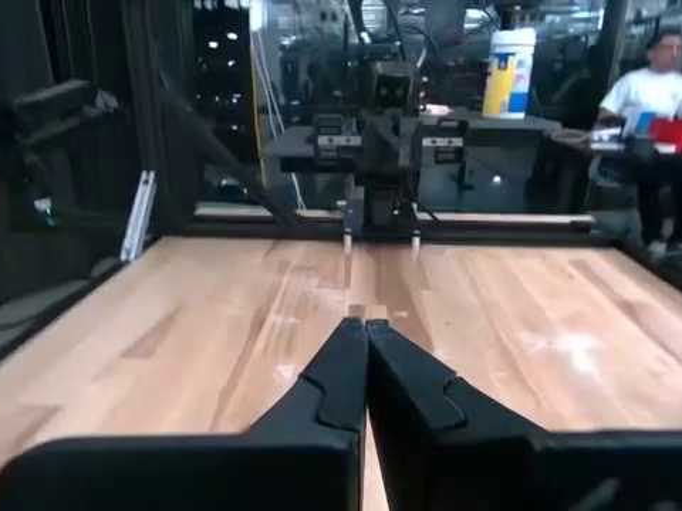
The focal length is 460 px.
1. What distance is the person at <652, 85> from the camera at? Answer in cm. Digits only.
232.4
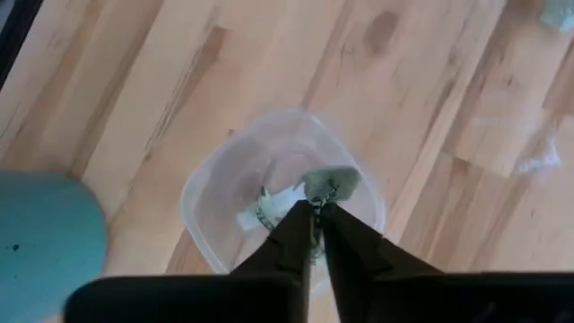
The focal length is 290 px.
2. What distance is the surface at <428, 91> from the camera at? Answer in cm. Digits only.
18.9
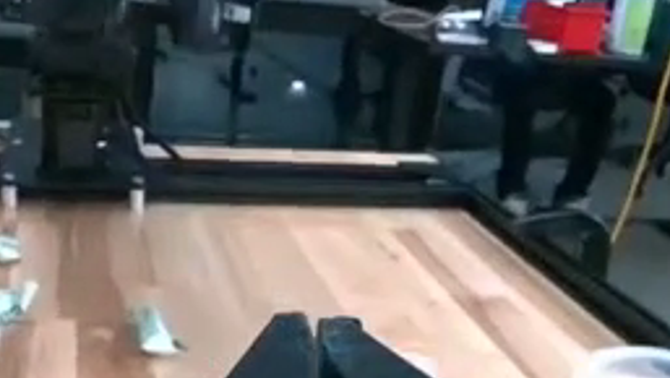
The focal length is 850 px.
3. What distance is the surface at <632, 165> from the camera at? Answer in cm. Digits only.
362.4
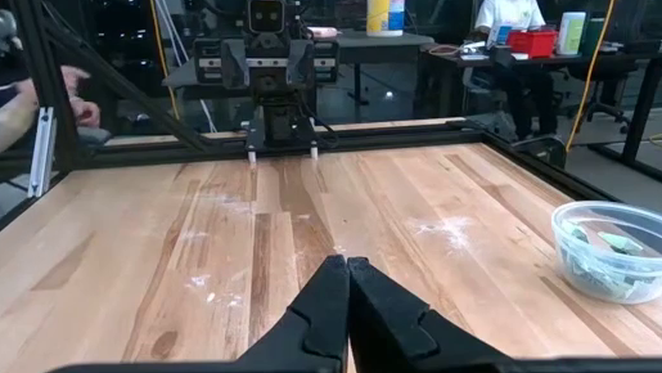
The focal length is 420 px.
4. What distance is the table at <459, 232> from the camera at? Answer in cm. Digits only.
47.6
